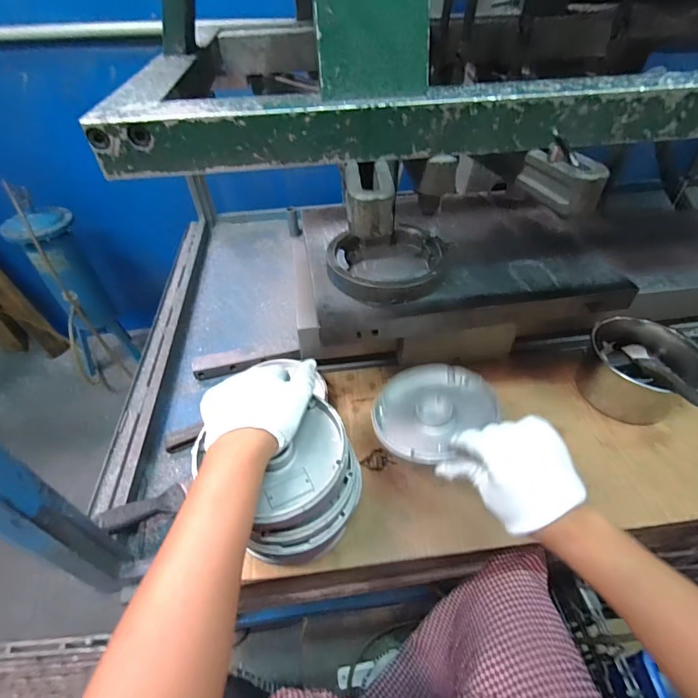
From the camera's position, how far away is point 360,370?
64.9 centimetres

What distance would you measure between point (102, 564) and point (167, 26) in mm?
615

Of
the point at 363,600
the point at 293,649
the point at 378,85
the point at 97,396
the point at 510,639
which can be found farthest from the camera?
the point at 97,396

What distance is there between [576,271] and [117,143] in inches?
21.31

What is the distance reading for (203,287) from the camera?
108.3 centimetres

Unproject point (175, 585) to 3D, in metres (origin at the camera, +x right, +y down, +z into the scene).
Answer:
(-0.112, 0.153, 0.254)

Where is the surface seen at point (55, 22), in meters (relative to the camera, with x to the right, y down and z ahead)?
(-0.890, -0.989, 1.231)

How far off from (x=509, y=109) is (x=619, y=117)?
84 mm

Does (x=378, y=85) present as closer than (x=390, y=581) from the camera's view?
Yes

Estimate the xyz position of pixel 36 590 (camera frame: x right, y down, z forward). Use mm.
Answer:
(-865, 668, 1091)

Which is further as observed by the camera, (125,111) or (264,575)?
(264,575)

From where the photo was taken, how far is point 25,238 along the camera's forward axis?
1.27m

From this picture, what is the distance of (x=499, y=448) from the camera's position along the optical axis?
1.172ft

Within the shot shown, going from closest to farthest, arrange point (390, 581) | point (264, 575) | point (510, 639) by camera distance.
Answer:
point (264, 575), point (510, 639), point (390, 581)

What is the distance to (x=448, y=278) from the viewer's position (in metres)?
0.54

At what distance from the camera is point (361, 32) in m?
0.24

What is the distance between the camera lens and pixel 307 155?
27.3 centimetres

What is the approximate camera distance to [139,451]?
67.3 cm

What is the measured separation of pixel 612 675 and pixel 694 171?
46.52 inches

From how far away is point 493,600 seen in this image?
536mm

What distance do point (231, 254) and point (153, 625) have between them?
3.604 feet

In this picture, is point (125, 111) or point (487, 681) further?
point (487, 681)

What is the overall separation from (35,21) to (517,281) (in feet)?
5.37
